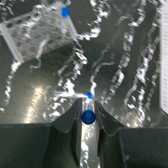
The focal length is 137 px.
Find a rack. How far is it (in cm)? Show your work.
Location: (38, 33)
Edge pixels: (32, 10), (51, 50)
Size in the image = √((51 − 32)² + (50 − 10)²) = 44 px
Actual size ≈ 9.5 cm
Distance from the camera = focal length × actual size ÷ size in the image = 137 × 9.5 ÷ 44 = 29.6 cm
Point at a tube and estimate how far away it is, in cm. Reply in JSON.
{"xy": [88, 116], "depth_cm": 12.4}
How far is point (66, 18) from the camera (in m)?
0.310
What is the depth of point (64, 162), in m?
0.062
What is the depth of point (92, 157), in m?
0.329
